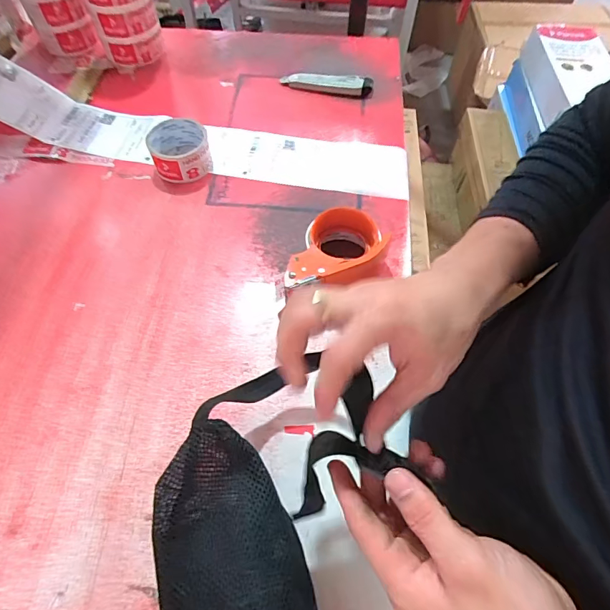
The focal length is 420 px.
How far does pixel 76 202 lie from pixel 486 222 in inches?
21.40

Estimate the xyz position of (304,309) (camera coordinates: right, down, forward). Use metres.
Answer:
(0.000, 0.003, 0.249)

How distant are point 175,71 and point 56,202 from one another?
323 mm

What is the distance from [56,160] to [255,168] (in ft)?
0.973

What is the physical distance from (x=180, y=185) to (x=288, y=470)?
0.418 meters

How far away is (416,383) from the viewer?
0.813ft

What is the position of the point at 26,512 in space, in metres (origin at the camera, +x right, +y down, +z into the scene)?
(-0.263, 0.197, 0.394)

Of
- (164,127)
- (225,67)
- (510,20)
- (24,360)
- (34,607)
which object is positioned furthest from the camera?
(510,20)

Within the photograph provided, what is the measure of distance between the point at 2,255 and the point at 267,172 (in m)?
0.381

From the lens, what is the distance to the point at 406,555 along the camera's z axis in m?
0.232

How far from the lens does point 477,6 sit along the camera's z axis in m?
1.818

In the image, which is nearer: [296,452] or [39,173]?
[296,452]

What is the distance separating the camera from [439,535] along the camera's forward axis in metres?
0.215

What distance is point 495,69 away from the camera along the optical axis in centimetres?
145.1

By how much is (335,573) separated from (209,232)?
1.370ft

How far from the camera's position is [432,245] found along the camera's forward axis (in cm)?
103.7

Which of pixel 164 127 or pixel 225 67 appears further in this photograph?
pixel 225 67

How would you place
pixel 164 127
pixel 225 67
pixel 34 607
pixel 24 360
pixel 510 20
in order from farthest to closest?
pixel 510 20 > pixel 225 67 > pixel 164 127 > pixel 24 360 > pixel 34 607

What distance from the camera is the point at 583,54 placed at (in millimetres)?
924

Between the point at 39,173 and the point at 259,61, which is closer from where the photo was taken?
the point at 39,173

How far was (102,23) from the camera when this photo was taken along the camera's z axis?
0.671 m

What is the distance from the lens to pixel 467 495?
275 millimetres

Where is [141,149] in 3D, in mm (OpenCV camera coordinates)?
(-254, -241, 644)
